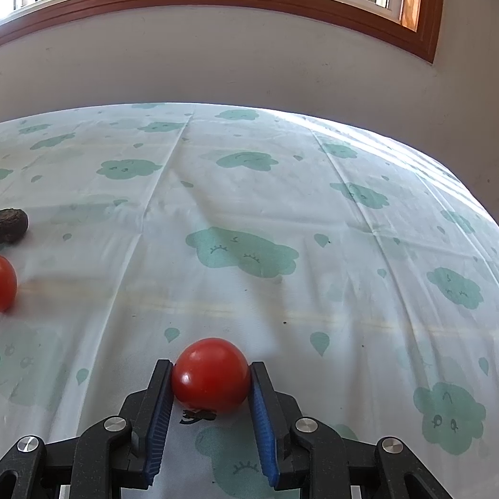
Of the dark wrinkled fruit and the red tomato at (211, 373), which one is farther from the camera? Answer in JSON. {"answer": "dark wrinkled fruit"}
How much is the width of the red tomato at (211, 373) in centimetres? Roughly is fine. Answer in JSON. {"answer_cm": 3}
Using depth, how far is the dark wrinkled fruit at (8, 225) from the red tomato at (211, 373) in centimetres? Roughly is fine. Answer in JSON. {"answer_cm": 18}
